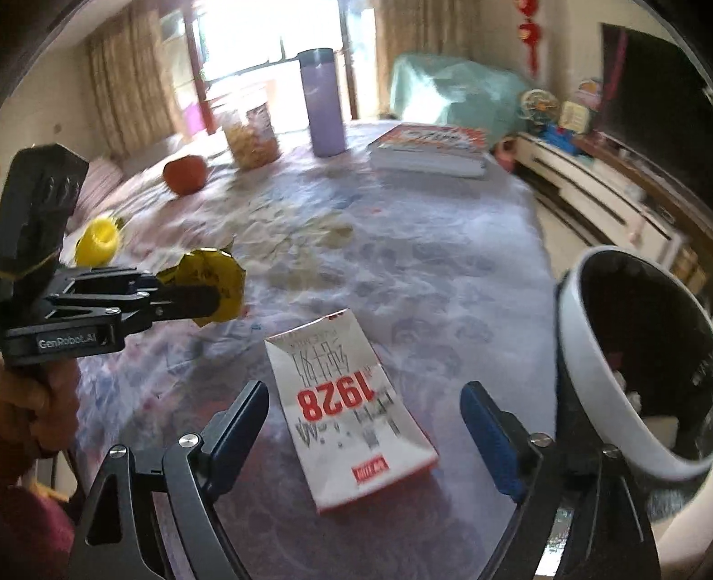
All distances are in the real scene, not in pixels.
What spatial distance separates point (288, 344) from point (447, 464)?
0.291ft

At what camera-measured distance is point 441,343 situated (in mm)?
144

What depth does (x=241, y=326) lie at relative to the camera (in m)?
0.17

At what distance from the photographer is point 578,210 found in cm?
101.4

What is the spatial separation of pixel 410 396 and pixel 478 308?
6.7 centimetres

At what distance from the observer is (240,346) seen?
15.9 centimetres

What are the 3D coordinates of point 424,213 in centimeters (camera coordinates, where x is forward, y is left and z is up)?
(24.5, -6.2, 7.1)

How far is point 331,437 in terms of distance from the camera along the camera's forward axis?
90 mm

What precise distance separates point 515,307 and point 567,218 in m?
1.39

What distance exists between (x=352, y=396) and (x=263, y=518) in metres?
0.07

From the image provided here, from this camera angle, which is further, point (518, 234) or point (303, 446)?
point (518, 234)

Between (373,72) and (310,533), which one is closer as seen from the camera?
(310,533)

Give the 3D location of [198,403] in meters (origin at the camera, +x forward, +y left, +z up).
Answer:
(0.132, 0.091, -0.063)

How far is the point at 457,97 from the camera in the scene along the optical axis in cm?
126.3

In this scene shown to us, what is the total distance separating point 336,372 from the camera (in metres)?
0.11

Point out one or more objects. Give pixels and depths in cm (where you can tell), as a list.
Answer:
- flattened carton [352,413]: 9.7 cm
- bin [597,385]

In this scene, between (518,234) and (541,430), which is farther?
(518,234)

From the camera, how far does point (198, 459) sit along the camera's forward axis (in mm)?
60
